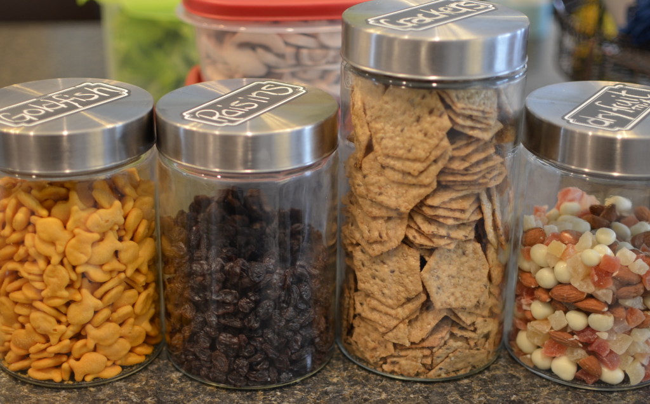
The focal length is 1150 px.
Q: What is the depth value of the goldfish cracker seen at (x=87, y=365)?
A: It's about 67.4 centimetres away.
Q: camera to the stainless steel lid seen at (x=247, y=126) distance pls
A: 62.5 centimetres or so.
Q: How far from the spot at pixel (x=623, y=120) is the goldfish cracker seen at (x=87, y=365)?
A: It comes to 33.8 centimetres.
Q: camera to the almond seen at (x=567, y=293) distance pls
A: The camera is 66.1 centimetres from the almond seen at (x=567, y=293).
